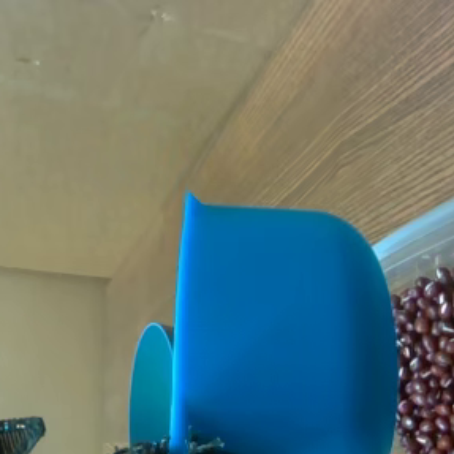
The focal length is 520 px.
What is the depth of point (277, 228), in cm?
11.5
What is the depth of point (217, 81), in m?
0.551
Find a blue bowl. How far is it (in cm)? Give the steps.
Pixel: (285, 331)
Opposite edges: (175, 356), (396, 366)
Apparent span = √((396 − 175)² + (366 − 356)²) = 221 px
True span ≈ 4.7 cm
Distance from the camera = focal length × true span ÷ apparent span = 520 × 4.7 ÷ 221 = 11.1 cm
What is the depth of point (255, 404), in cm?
9.8
